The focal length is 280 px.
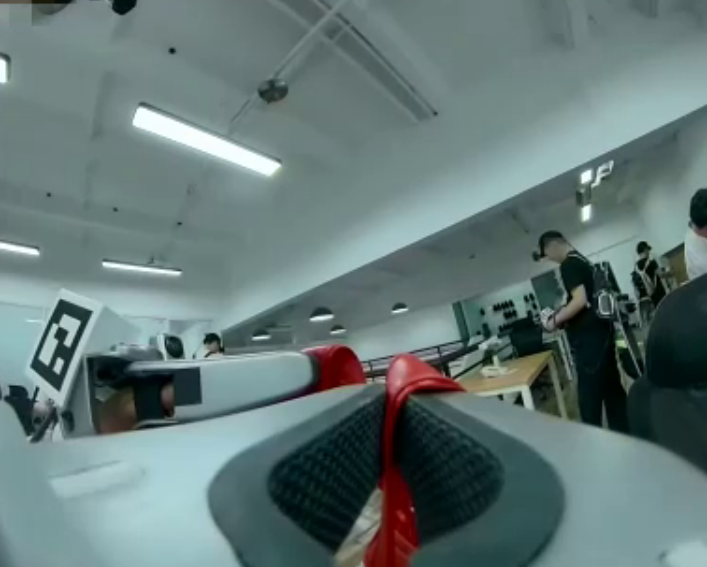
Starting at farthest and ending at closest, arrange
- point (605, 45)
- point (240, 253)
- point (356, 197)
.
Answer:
point (240, 253) > point (356, 197) > point (605, 45)

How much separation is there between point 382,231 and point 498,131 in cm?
154.9

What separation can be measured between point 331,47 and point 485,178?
1.72 meters

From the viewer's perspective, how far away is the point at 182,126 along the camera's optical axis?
1684 millimetres

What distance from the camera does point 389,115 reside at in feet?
8.87

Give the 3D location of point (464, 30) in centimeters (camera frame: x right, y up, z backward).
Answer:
(89.0, 211.8, -169.7)

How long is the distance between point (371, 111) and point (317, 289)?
2.30 meters

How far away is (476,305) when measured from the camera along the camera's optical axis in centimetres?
510.8

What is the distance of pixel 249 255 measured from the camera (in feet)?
16.37

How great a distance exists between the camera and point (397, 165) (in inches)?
113.42

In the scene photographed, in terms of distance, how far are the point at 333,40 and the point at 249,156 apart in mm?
1142

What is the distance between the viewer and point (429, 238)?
8.745 feet

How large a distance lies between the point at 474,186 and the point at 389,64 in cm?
131.7

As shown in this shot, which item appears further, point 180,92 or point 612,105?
point 180,92

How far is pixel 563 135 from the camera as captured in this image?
172.8 cm

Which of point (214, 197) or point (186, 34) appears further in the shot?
point (214, 197)

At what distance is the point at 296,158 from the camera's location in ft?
10.51

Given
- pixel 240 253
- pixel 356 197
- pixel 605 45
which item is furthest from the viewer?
pixel 240 253

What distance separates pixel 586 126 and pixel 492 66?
113.0 centimetres

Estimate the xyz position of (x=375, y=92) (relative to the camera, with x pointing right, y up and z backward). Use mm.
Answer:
(172, 1869, -2393)

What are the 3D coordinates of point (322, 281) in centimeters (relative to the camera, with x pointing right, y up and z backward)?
(-39.4, 2.1, -361.8)

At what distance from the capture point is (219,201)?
12.436 feet
